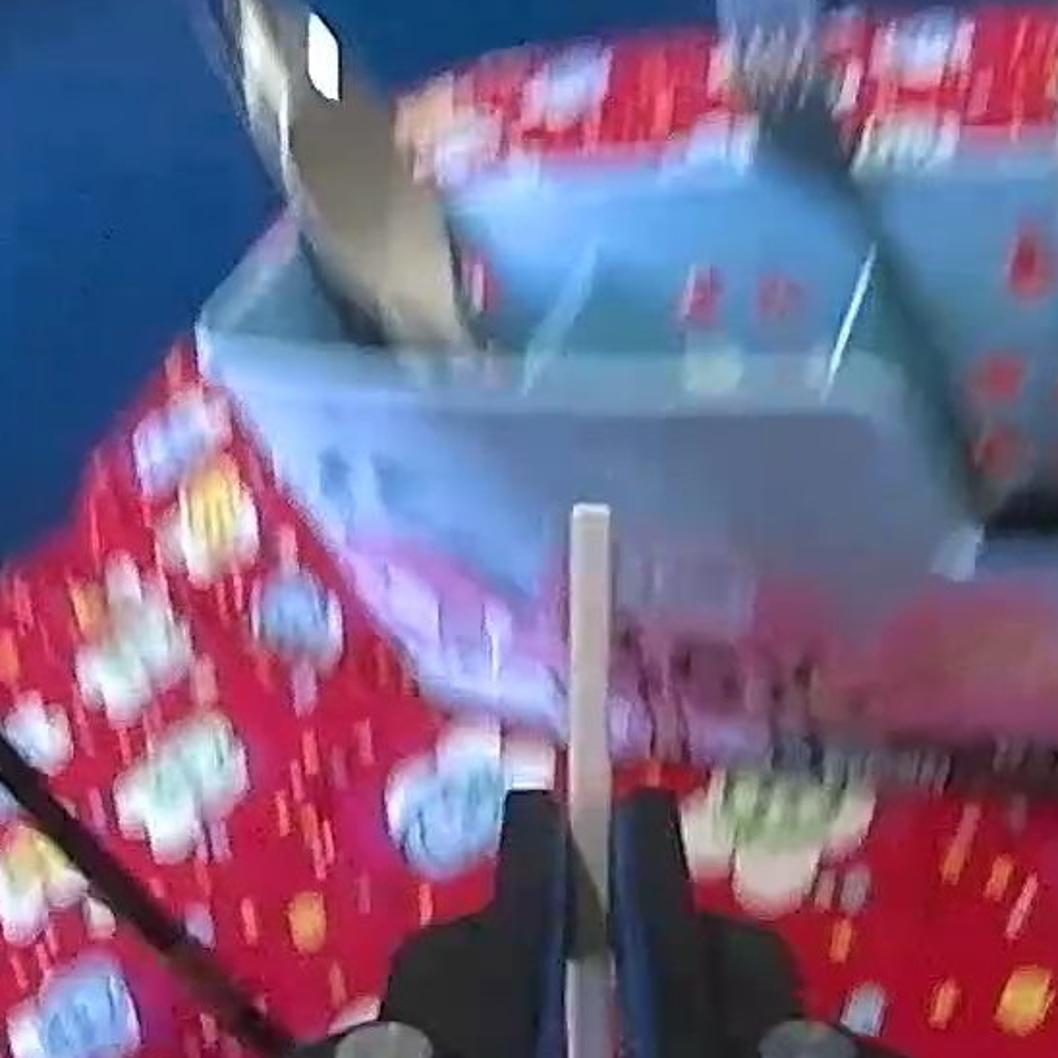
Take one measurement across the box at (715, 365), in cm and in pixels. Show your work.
Real size ≈ 12.7 cm
Opposite edges: (689, 755), (731, 143)
Size in pixels = √((731 - 689)² + (755 - 143)²) = 613 px
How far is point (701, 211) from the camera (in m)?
0.228
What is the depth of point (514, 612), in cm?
24.1
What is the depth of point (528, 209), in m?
0.244
